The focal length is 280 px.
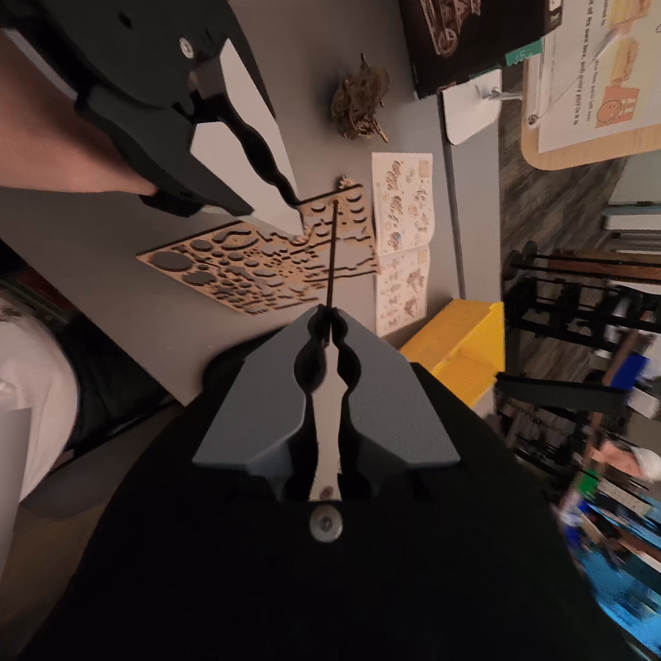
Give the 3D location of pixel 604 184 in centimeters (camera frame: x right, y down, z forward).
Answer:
(295.4, -157.1, 298.8)

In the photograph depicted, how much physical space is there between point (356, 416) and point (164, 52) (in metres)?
0.14

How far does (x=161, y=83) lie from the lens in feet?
0.32

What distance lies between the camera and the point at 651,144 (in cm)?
35.1

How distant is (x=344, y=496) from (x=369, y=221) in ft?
1.95

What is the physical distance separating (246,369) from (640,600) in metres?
7.33

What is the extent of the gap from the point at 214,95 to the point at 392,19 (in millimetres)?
406

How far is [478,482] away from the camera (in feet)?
0.20

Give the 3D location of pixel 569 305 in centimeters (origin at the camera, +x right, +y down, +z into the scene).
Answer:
(181.8, -19.0, 210.6)

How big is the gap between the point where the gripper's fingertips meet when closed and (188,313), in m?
0.24

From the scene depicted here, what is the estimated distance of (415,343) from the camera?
584mm

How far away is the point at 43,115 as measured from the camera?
10.0 cm

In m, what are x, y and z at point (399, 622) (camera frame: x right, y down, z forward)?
(0.010, 0.042, 0.040)

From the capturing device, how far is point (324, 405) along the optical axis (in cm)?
51.2

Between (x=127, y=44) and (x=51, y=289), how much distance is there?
14.78 inches

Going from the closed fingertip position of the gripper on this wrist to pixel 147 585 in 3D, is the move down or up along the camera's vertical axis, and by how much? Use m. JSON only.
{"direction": "down", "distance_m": 0.053}

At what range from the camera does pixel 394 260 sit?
49.6cm

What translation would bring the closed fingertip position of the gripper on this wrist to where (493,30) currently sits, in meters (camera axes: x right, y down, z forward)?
(0.185, -0.325, 0.159)

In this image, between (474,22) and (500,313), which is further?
(500,313)

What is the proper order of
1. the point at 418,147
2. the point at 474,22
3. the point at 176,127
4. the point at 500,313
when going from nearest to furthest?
the point at 176,127 < the point at 474,22 < the point at 418,147 < the point at 500,313

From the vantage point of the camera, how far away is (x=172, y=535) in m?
0.05

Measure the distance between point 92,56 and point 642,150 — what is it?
1.869 ft

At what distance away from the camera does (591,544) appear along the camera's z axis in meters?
4.05

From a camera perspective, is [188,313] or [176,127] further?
[188,313]

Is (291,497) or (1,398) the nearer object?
(1,398)

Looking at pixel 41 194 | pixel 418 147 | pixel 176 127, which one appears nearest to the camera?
pixel 176 127

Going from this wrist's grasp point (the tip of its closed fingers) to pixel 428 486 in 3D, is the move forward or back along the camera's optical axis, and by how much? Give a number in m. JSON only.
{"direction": "back", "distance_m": 0.094}
